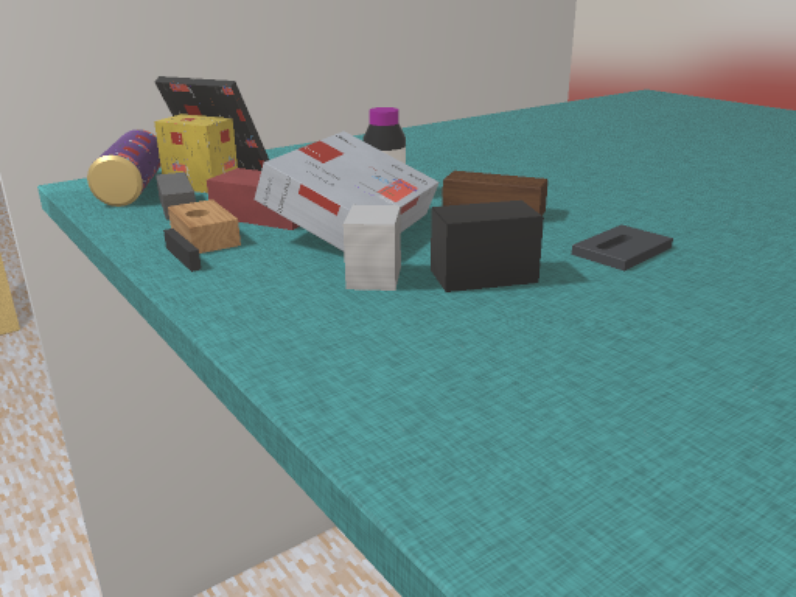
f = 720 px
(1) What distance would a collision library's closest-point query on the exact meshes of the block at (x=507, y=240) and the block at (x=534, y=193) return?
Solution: 10.6 cm.
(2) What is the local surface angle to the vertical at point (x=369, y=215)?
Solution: 90°.
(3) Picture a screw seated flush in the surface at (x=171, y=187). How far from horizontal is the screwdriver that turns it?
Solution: 89°.
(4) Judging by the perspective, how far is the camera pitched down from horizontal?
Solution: 25°.
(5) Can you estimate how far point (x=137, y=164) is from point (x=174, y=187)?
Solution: 5.9 cm.
